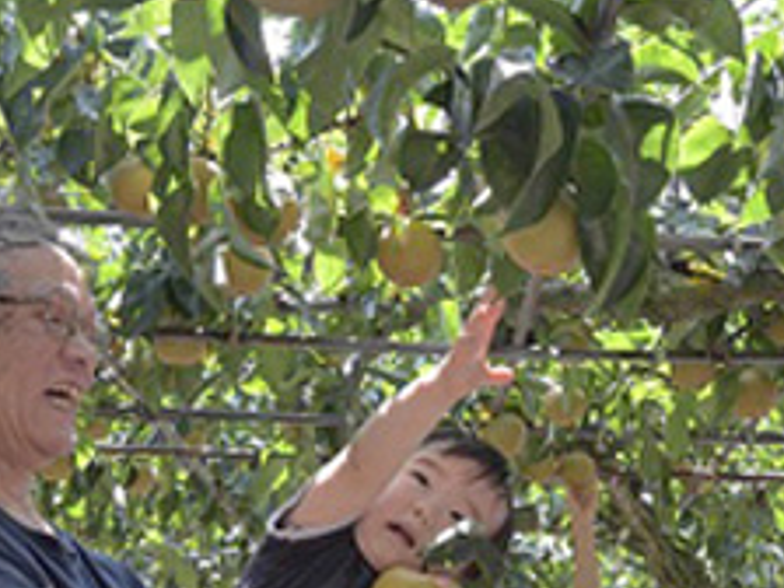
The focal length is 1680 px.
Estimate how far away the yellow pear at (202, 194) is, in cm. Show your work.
Edges: (202, 157), (202, 224)
Real size ~ 8.1 cm
Size in the image = 224 - 157 = 67 px
Depth = focal length * real size / size in the image = 1680 * 8.1 / 67 = 203.1 cm
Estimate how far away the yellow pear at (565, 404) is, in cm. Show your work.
Edges: (543, 407), (588, 407)
Real size ~ 9.6 cm
Size in the image = 588 - 543 = 45 px
Depth = focal length * real size / size in the image = 1680 * 9.6 / 45 = 358.4 cm
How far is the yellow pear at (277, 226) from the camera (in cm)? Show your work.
Edges: (230, 212), (300, 211)
Real size ~ 8.9 cm
Size in the image = sqrt((300 - 230)**2 + (212 - 211)**2) = 70 px
Depth = focal length * real size / size in the image = 1680 * 8.9 / 70 = 213.6 cm
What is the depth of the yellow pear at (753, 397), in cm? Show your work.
Edges: (753, 368), (753, 420)
Real size ~ 9.5 cm
Size in the image = 420 - 368 = 52 px
Depth = focal length * real size / size in the image = 1680 * 9.5 / 52 = 306.9 cm
